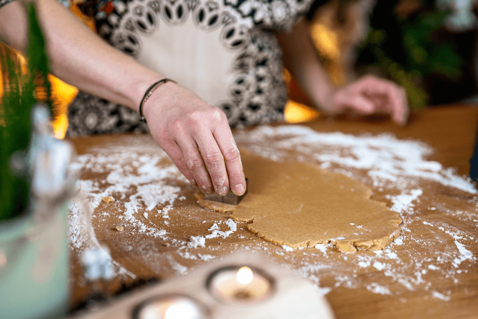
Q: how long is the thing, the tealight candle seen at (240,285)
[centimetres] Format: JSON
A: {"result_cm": 4.4}
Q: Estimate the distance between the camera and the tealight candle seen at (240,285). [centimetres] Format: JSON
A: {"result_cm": 30.8}
